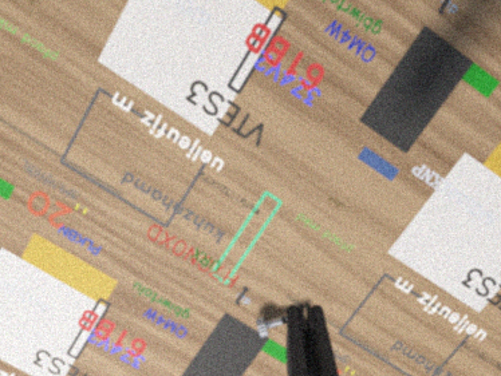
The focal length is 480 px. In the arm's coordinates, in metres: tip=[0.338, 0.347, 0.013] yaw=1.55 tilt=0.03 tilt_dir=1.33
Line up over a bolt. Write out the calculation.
Bolt: pixel (268, 324)
Where the gripper would land: (287, 242)
Gap right in the image ≈ -0.009 m
Gap up in the image ≈ -0.044 m
Image right, in the arm's axes = (cos(yaw), sin(yaw)) = (cos(1.55), sin(1.55)) = (0.021, 1.000)
Image up, in the arm's axes = (-sin(yaw), cos(yaw)) = (-1.000, 0.021)
Move = gap right × image right + gap up × image up = -0.009 × (0.021, 1.000) + (-0.044) × (-1.000, 0.021) = (0.044, -0.010) m
Goal = tip + move = (0.338, 0.347) + (0.044, -0.010) = (0.382, 0.337) m
Distance to move = √(0.044² + (-0.010)²) = 0.045 m
Lined up already (within 0.02 m)? 0.045 ≥ 0.02, so no
